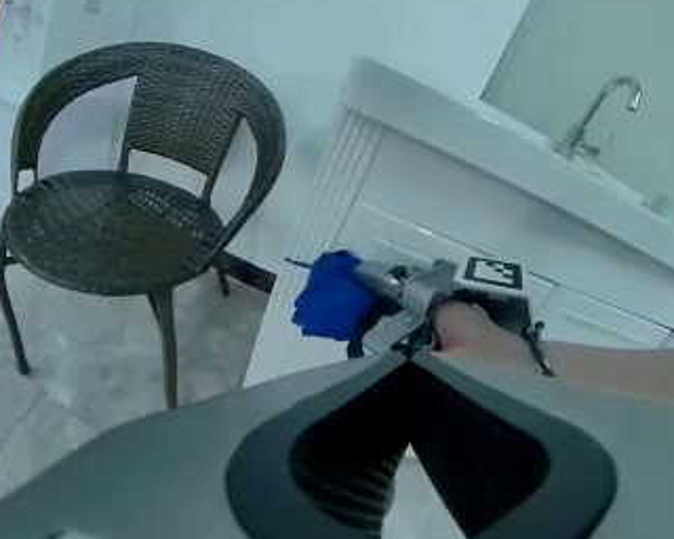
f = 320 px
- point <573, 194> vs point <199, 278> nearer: point <573, 194>
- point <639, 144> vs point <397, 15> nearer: point <397, 15>
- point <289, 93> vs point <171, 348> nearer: point <171, 348>
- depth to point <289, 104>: 30.4 inches
